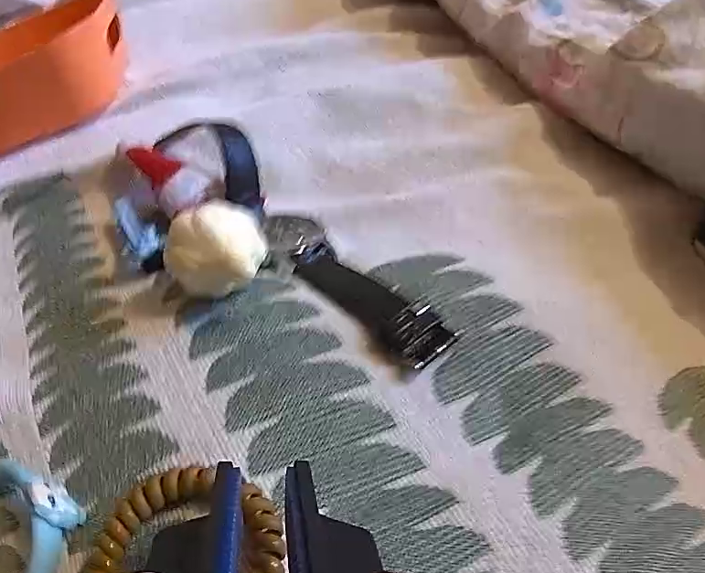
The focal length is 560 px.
Operator: Need the closer of pixel (644, 129) and pixel (67, 535) to the camera.
Robot: pixel (67, 535)
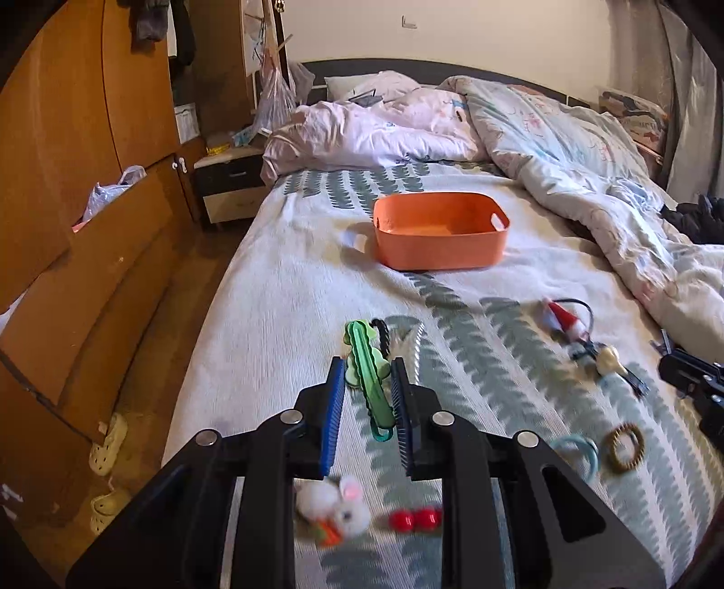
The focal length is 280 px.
Operator: Need the closer of pixel (498, 467) and pixel (377, 362) to the camera.
Robot: pixel (498, 467)
